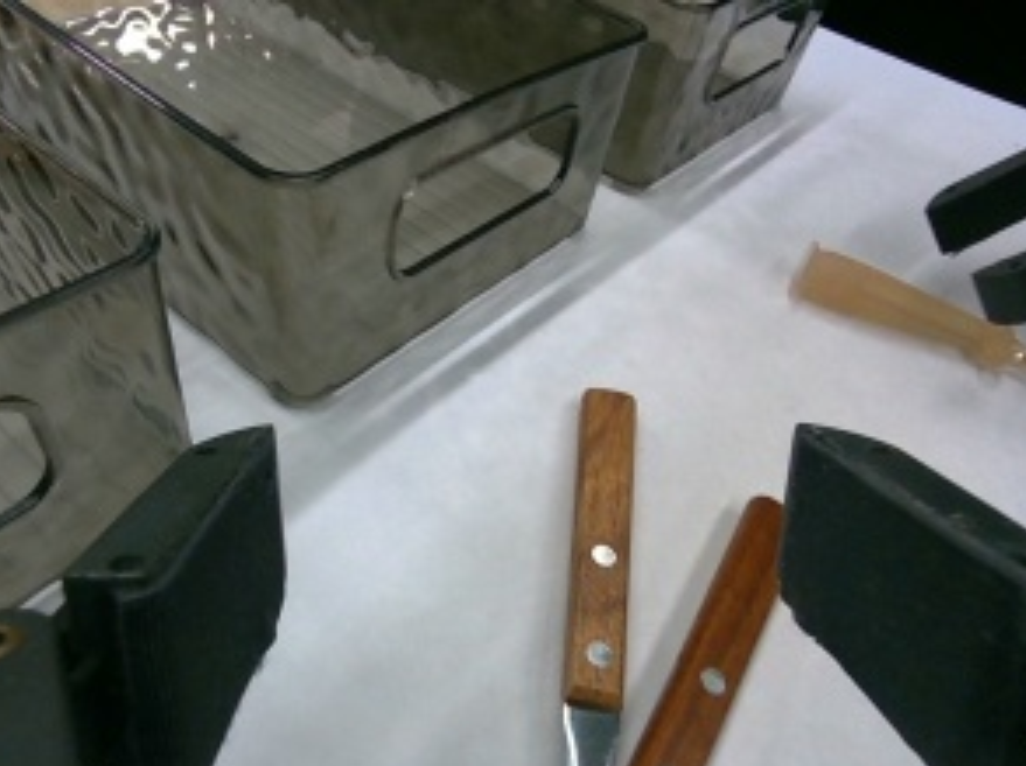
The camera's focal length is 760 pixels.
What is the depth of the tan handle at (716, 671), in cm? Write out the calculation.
Actual size: about 1.5 cm
Opposite edges: (681, 656), (742, 683)
Size in the image = sqrt((742 - 681)^2 + (683 - 656)^2) = 67 px
Distance = focal length * actual size / size in the image = 760 * 1.5 / 67 = 17.0 cm
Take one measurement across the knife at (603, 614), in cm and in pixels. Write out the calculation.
Actual size: about 1.3 cm
Opposite edges: (570, 613), (626, 615)
Size in the image = sqrt((626 - 570)^2 + (615 - 613)^2) = 56 px
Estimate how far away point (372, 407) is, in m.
0.225
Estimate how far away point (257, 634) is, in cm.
9.1
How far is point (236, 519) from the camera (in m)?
0.083
